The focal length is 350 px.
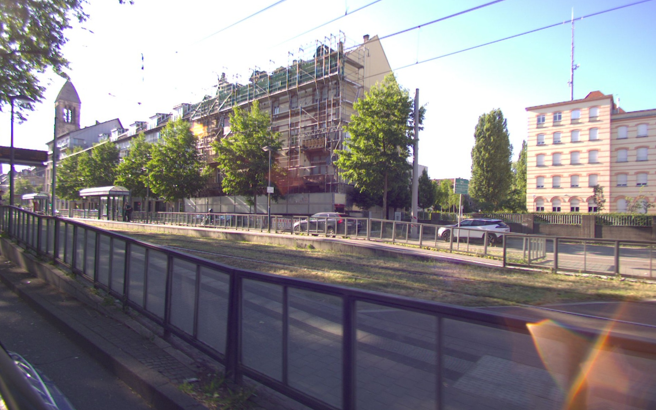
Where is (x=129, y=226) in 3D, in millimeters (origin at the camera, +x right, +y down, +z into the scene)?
(-14800, 1568, 26049)

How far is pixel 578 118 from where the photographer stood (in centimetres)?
6370

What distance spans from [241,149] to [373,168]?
49.4 feet

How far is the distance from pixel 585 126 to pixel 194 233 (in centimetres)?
6952

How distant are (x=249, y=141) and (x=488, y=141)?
188 ft

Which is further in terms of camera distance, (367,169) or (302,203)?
(302,203)

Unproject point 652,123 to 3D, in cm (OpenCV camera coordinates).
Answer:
(5226, -1282, 5808)

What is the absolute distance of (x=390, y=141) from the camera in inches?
962

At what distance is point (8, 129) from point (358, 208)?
26040mm

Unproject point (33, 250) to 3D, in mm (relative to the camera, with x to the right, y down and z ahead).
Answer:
(-7306, 1106, 8640)

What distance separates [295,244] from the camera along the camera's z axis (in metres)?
14.8

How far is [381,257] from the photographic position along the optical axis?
38.8 feet

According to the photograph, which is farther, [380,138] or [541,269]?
[380,138]

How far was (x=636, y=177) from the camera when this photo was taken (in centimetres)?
5918

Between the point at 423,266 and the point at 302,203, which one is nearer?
the point at 423,266

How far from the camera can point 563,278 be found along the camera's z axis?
26.9ft

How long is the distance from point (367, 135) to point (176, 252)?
1653 centimetres

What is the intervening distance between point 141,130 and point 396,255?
70919 mm

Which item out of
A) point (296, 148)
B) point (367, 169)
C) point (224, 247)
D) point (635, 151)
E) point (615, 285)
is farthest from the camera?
point (635, 151)

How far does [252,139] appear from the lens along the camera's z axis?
35082 millimetres

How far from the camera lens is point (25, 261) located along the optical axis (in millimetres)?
7832

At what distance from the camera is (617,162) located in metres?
60.7

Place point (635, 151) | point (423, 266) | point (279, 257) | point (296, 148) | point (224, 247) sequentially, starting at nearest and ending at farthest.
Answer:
point (423, 266), point (279, 257), point (224, 247), point (296, 148), point (635, 151)
